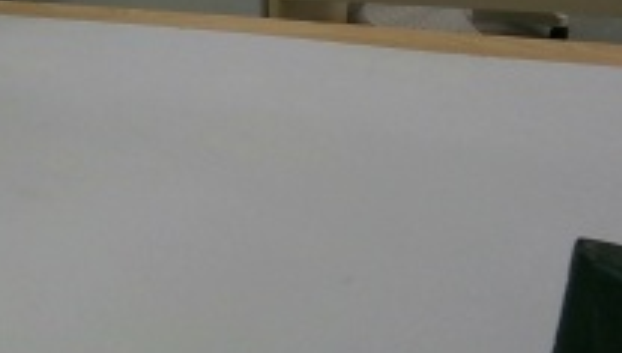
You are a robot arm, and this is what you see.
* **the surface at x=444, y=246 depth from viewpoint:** 25.0 cm
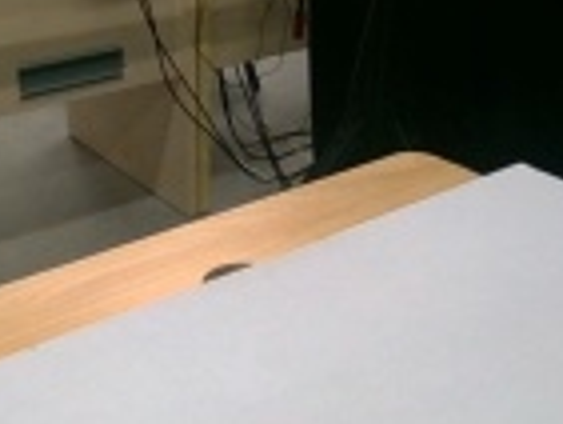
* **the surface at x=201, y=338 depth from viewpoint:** 45.8 cm
